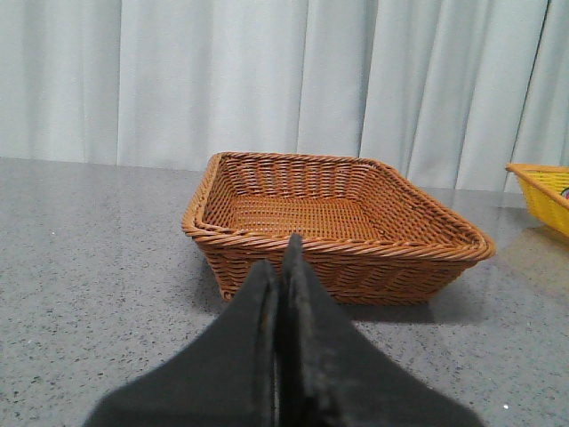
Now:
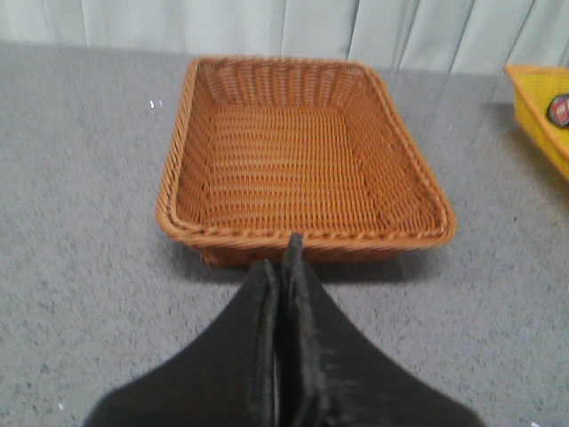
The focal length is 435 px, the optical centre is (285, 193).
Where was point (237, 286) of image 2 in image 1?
hidden
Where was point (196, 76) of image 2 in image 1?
[220, 163]
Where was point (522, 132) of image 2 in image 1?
[538, 224]
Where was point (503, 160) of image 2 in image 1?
[526, 241]
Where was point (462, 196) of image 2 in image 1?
[493, 262]
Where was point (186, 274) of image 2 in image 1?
[205, 309]
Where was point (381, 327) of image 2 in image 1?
[432, 358]
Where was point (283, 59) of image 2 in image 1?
[299, 155]
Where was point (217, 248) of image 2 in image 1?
[244, 259]
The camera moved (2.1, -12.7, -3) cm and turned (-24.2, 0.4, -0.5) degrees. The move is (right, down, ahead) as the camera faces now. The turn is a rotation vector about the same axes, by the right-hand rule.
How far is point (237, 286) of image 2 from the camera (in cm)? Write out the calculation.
In image 1: hidden, so can't triangulate
Depth ~ 37.0 cm
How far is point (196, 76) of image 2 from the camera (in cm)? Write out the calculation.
In image 1: (220, 163)
Lens distortion: small
With the camera's turn undone = (220, 163) rotated by (24.2, -0.4, 0.5) degrees = (209, -41)
Parallax in y = -41 - 76 = -117 px
Pixels from centre = -41 - 193 = -234 px
Depth = (focal length * move down - pixels from centre * move ahead) / parallax = (435 * (-12.7) - (-234) * (-3)) / (-117) = (-5524.5 - 702) / (-117) = -6226.5 / (-117) = 53.2 cm
